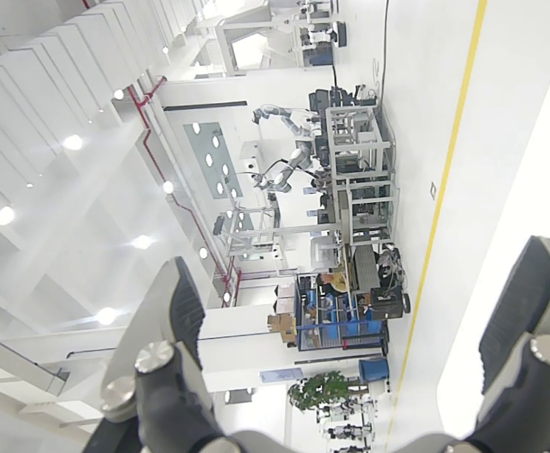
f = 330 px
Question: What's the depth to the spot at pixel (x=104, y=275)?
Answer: 5.50 m

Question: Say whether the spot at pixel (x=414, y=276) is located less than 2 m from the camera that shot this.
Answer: nope

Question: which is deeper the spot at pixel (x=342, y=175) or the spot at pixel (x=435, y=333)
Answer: the spot at pixel (x=342, y=175)

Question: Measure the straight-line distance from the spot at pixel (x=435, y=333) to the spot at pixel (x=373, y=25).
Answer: 3.80 m

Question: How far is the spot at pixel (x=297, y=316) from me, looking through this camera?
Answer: 5.74 m

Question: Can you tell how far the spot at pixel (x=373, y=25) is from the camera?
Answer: 4.08 m

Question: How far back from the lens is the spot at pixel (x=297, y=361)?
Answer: 5.85 m

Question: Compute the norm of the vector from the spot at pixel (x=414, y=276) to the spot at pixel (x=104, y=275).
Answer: 4.49 m

